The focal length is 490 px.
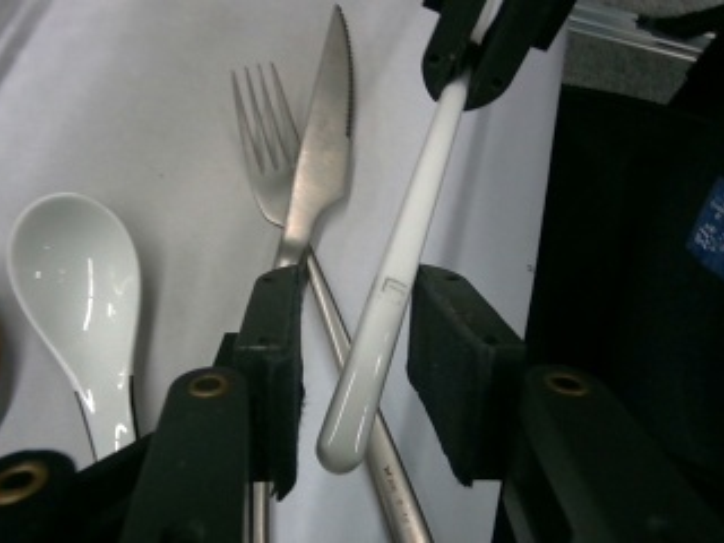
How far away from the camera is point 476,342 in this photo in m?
0.077

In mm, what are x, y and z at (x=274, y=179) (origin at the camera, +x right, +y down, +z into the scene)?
(-36, -37, 198)

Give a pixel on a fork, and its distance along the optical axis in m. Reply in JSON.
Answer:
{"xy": [261, 136], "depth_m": 0.205}

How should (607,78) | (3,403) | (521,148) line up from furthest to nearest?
(607,78) > (521,148) > (3,403)

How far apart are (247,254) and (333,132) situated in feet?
0.202

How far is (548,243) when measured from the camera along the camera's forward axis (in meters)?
0.258

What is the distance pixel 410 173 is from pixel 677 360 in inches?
5.62

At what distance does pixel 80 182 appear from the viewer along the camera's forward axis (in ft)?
0.613

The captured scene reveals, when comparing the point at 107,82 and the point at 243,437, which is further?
the point at 107,82

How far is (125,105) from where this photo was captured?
7.91 inches

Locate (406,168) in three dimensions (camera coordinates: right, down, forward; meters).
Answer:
(0.018, -0.044, 0.212)

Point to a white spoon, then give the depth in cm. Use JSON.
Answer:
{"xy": [75, 281], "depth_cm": 16.1}

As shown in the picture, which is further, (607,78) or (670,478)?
(607,78)

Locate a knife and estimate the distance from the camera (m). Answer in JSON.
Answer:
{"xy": [324, 125], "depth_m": 0.201}

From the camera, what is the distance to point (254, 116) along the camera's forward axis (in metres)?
0.209

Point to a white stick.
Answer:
(403, 213)

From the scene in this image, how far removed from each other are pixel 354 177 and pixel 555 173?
0.132 metres

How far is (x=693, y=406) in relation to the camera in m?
0.217

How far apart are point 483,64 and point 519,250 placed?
100 millimetres

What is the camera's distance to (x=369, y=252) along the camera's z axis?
19.7 centimetres

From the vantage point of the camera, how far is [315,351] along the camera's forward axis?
180 millimetres
